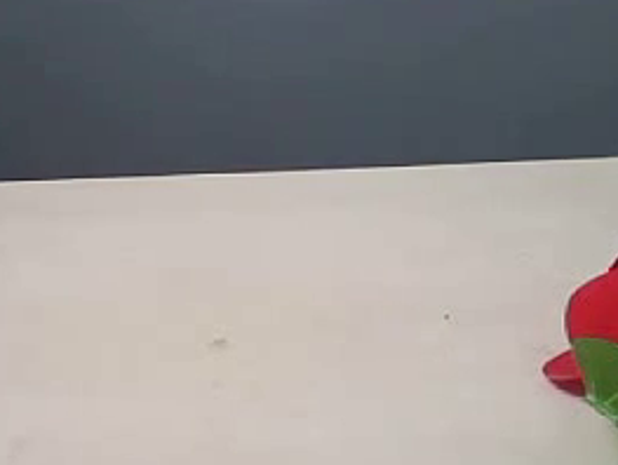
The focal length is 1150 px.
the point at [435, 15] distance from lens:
94.2 cm
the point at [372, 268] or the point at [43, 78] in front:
the point at [372, 268]
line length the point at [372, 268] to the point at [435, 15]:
39.7 cm
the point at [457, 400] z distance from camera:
49.1 cm
